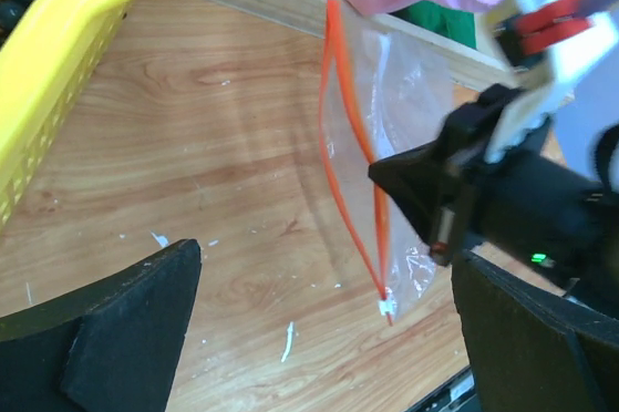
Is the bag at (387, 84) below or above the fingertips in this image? Above
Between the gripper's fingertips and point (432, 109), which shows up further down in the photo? The gripper's fingertips
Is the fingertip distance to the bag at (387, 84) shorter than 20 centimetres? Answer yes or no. No
